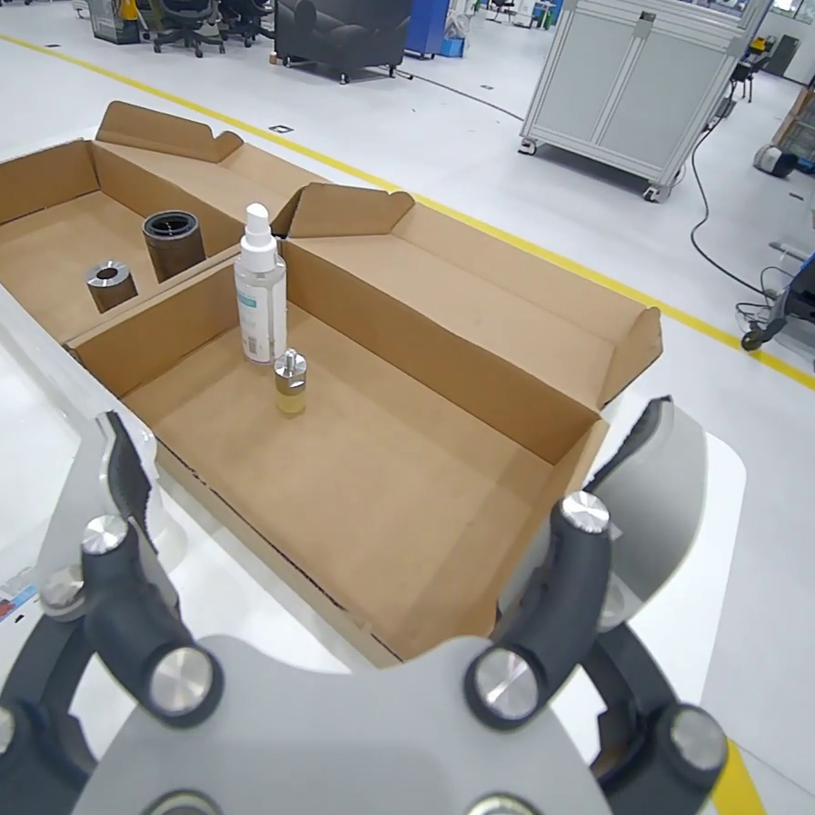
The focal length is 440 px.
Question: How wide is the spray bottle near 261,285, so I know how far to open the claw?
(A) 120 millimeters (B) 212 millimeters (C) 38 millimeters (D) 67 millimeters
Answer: (C)

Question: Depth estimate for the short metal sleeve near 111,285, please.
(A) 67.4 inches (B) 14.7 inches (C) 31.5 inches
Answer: (B)

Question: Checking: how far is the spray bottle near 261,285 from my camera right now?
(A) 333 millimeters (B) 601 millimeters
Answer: (A)

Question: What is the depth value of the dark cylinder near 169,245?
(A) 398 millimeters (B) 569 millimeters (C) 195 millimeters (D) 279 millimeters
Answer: (A)

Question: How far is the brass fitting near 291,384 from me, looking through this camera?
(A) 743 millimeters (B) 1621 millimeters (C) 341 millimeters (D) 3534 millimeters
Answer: (C)

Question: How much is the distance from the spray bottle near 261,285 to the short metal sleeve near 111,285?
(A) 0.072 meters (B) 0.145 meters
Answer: (B)

